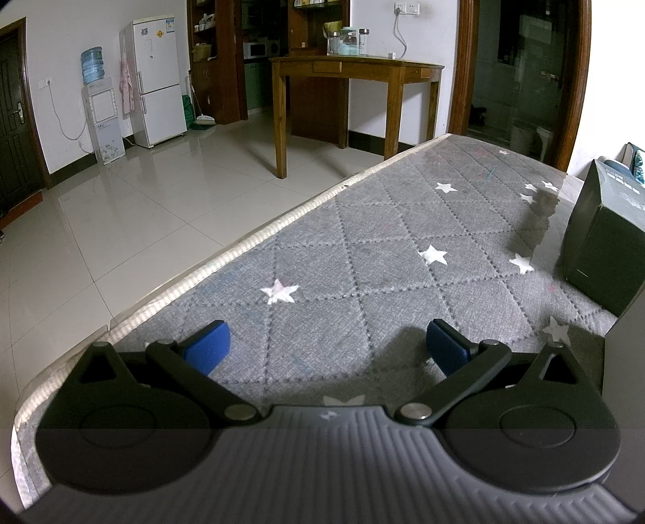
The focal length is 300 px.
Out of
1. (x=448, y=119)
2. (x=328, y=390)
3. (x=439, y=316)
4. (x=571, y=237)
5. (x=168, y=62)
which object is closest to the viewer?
(x=328, y=390)

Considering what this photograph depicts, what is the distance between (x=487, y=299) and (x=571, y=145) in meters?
1.90

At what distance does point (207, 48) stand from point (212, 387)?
3.87m

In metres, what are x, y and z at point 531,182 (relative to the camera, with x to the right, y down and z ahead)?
(0.275, -0.096, 0.336)

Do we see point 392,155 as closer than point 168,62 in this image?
Yes

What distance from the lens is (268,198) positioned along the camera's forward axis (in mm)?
1649

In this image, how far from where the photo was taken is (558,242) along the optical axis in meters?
0.23

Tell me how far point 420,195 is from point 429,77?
1554 millimetres

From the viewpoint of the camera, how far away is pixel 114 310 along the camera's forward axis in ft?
3.16

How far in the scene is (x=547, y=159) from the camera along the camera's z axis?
5.944 ft

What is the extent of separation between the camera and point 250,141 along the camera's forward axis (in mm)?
2505

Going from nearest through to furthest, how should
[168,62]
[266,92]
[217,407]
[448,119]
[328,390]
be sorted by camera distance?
1. [217,407]
2. [328,390]
3. [448,119]
4. [168,62]
5. [266,92]

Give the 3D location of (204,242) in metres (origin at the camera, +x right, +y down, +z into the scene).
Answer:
(-0.580, -0.050, 1.322)

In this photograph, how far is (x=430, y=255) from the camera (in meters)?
0.21

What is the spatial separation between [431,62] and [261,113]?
2.38 metres

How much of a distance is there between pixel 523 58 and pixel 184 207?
13.326 ft

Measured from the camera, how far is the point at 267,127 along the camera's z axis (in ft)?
9.39

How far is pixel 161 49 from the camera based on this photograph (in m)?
2.13

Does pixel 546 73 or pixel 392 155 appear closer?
pixel 392 155

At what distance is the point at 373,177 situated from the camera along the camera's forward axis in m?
0.32

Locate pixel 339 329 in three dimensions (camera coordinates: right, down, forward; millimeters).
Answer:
(5, 41, 159)

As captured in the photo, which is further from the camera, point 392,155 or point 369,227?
point 392,155

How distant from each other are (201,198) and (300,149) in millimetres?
969
